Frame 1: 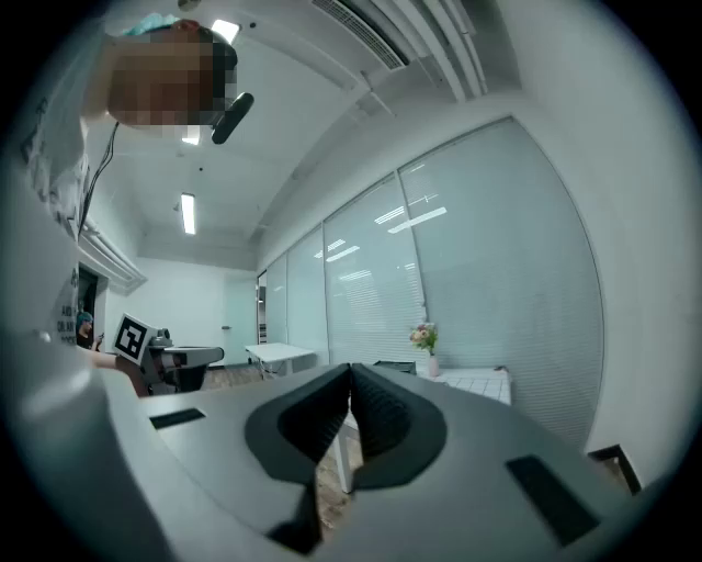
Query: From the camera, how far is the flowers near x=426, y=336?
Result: approximately 2.6 feet
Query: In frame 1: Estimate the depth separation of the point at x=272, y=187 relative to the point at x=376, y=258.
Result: approximately 4.0 feet
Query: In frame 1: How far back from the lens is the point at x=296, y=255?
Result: approximately 8.2 feet
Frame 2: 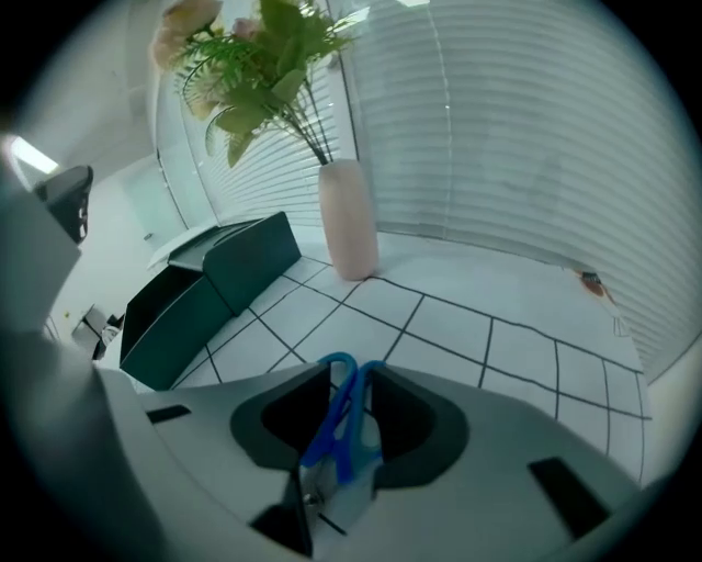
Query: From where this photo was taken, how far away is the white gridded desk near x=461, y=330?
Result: approximately 0.4 feet
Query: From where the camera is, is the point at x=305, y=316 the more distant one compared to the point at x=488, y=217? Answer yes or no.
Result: no
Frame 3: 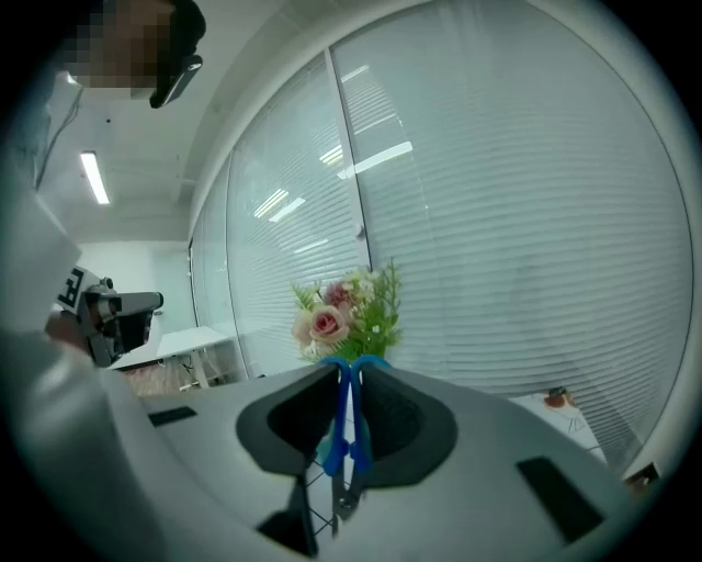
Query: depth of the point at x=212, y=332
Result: approximately 4.6 feet
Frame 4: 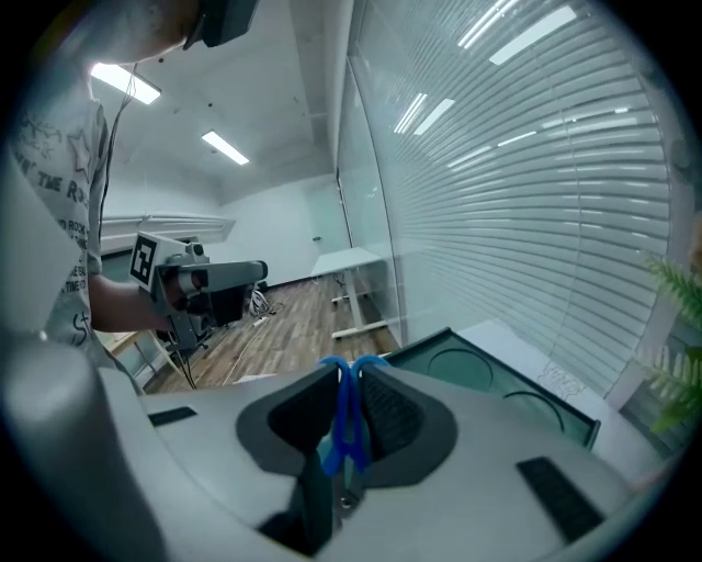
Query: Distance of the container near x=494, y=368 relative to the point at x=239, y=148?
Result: approximately 15.5 feet
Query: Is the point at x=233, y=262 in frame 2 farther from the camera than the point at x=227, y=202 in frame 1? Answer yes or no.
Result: no
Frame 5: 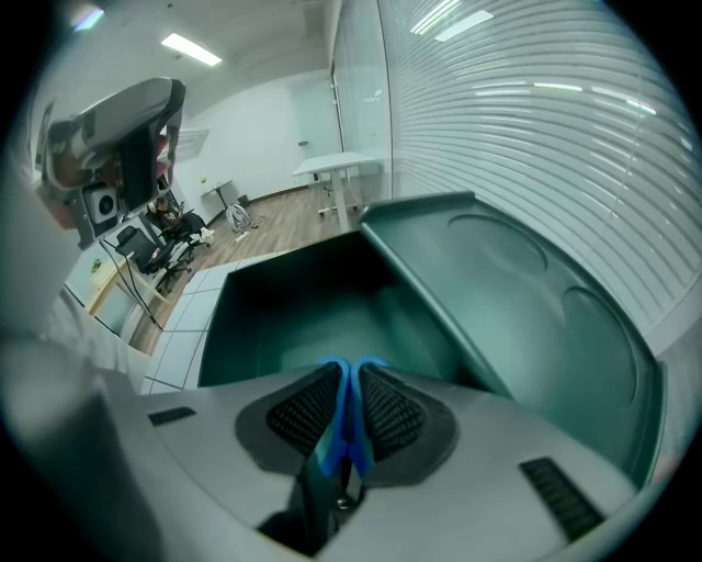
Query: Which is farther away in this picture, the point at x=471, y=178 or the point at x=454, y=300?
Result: the point at x=471, y=178
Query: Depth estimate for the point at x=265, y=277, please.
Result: approximately 0.5 feet
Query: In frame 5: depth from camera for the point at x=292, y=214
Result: approximately 8.3 feet
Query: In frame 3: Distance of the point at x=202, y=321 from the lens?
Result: approximately 6.5 feet
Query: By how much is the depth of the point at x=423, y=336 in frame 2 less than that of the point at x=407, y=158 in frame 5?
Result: 1.7 feet
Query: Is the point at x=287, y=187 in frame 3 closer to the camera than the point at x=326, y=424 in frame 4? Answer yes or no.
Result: no
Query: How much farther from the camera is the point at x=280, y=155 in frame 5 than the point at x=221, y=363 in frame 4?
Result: 4.5 feet
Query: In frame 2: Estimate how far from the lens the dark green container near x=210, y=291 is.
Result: approximately 0.5 feet
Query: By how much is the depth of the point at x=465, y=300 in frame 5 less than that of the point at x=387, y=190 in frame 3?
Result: 1.1 feet
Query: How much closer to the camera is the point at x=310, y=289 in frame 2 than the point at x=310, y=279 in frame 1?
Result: 6.3 feet
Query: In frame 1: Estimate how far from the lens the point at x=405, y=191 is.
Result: approximately 4.2 feet
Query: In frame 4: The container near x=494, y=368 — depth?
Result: approximately 0.5 feet
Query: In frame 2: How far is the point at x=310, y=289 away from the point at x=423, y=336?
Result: approximately 0.5 feet
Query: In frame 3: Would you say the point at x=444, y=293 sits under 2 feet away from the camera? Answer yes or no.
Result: yes
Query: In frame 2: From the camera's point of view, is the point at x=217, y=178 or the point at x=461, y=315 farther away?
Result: the point at x=217, y=178
